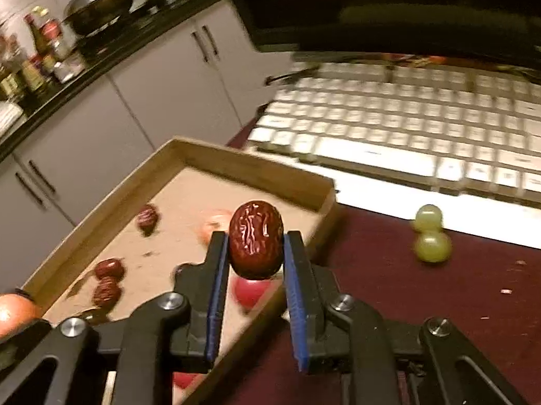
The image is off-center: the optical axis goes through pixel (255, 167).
What would the coordinates of the wrinkled red date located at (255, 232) be in the camera's reference frame (x forward, y left, z up), in m? (0.114, -0.001, -0.026)
